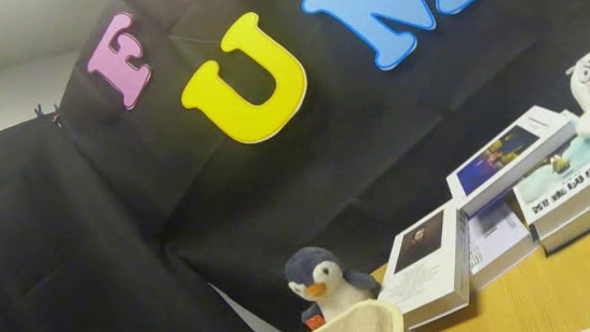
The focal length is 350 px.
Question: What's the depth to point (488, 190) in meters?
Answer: 0.491m

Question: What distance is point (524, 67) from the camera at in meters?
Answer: 0.675m

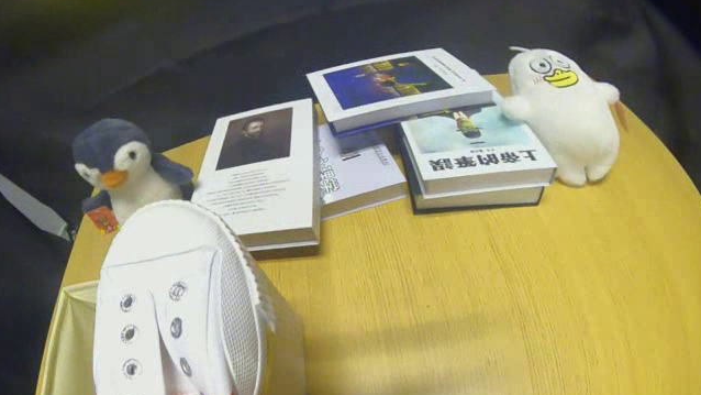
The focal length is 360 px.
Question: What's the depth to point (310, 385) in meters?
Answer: 0.323m

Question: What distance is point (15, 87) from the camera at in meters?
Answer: 0.530m

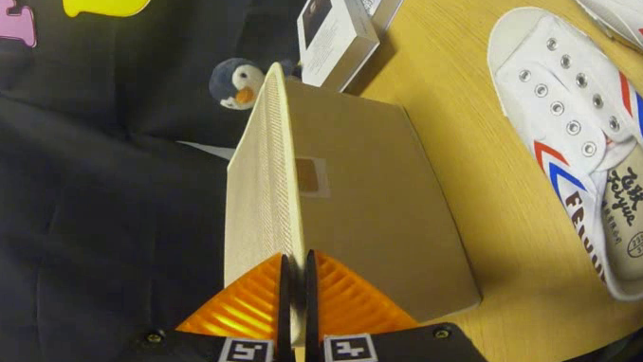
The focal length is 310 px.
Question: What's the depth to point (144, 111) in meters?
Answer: 0.995m

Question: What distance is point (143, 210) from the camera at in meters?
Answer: 0.905m

